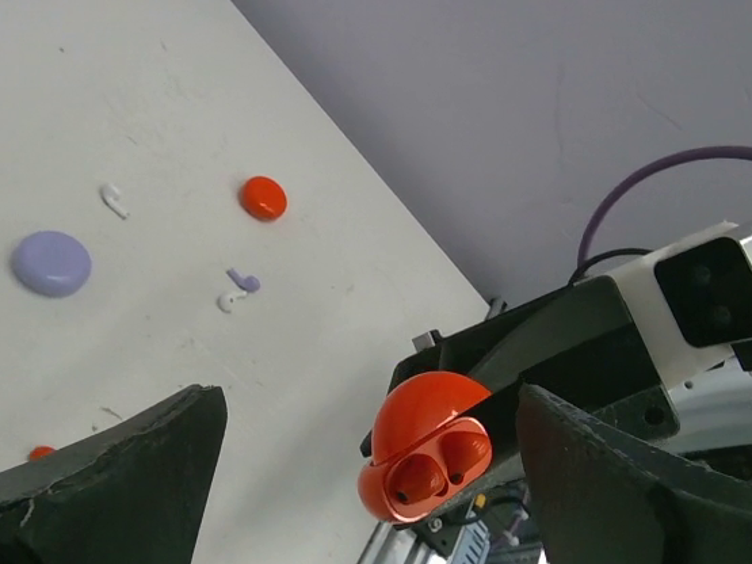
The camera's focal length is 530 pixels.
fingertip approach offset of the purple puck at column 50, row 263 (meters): 0.197
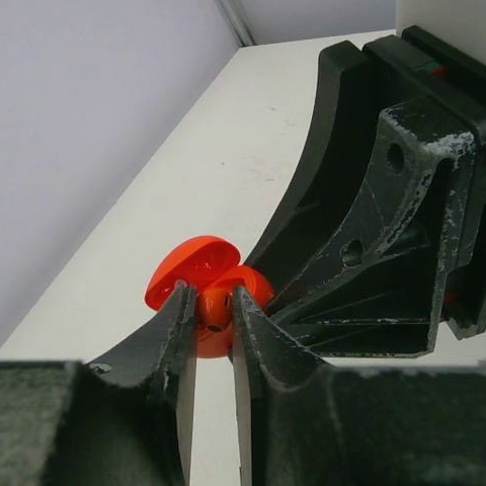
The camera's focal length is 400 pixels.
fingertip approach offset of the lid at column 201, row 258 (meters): 0.019
